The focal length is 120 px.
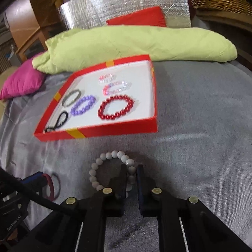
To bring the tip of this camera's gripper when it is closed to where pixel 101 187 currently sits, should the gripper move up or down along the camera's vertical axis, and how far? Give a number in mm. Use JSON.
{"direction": "down", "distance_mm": 27}

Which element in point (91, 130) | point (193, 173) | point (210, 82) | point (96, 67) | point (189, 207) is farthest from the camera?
point (96, 67)

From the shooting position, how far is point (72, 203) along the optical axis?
61 millimetres

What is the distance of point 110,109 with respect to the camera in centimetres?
21.5

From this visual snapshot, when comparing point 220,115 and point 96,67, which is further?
point 96,67

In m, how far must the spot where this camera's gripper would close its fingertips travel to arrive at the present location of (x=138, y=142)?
0.05

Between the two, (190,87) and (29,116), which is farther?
(29,116)

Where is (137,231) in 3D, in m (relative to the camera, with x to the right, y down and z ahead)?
(0.012, 0.116, 0.093)

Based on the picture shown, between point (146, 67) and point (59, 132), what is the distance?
0.27 m

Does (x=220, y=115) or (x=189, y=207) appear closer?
(x=189, y=207)

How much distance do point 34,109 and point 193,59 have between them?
621mm

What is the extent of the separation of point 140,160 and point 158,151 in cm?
2.6

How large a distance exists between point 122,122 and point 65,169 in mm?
121

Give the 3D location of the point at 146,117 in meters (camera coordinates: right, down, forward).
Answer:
(0.032, -0.014, 0.183)

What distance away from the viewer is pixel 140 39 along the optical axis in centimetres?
29.8

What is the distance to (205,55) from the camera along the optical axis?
0.864 feet

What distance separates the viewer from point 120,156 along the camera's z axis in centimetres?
14.7

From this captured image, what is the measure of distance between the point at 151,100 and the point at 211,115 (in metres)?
0.11

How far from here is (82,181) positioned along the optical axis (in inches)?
5.78

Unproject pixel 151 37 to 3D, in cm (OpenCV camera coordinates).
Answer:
(7.5, -27.7, 28.6)

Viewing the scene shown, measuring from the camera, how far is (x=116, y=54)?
345 millimetres

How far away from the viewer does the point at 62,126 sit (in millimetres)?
235

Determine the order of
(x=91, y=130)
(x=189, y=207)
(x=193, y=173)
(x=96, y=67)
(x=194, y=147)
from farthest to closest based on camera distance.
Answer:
(x=96, y=67) → (x=91, y=130) → (x=194, y=147) → (x=193, y=173) → (x=189, y=207)

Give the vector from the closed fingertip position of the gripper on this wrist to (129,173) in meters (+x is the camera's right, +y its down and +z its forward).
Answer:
(-0.002, 0.004, -0.003)

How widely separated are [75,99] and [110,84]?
0.316 feet

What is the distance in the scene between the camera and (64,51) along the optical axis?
35.4 cm

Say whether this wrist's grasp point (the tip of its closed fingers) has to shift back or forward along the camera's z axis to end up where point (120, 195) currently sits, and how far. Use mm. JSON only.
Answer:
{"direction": "back", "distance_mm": 50}
